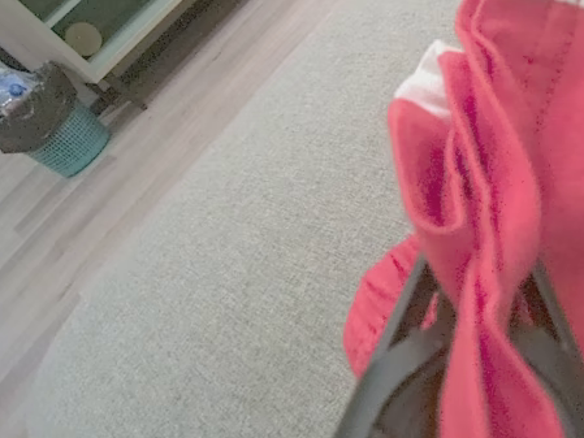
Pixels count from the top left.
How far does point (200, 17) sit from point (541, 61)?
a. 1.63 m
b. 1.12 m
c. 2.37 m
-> c
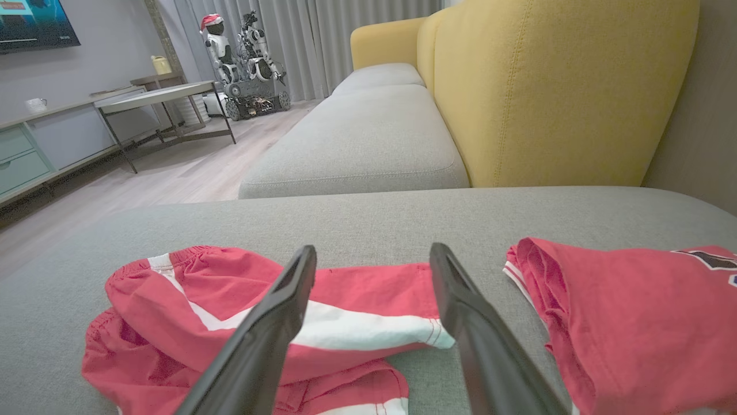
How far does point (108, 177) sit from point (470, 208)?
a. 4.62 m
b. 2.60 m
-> b
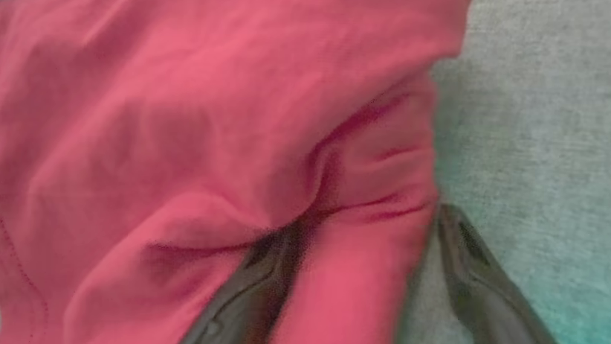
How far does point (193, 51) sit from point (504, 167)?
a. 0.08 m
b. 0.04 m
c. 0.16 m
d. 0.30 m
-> a
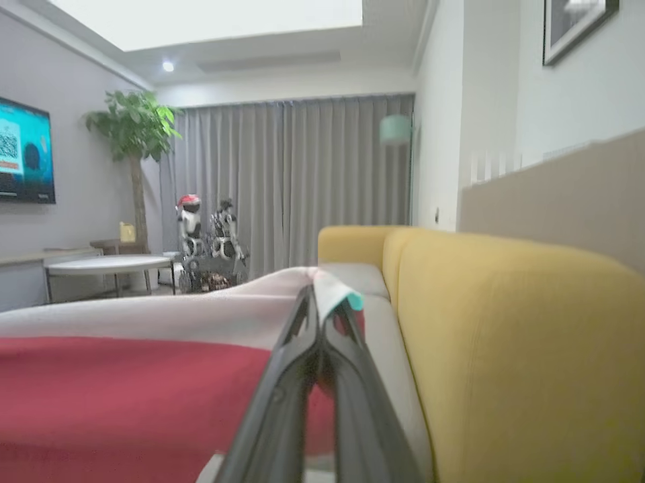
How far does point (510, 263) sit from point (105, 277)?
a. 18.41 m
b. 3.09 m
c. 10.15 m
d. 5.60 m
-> b
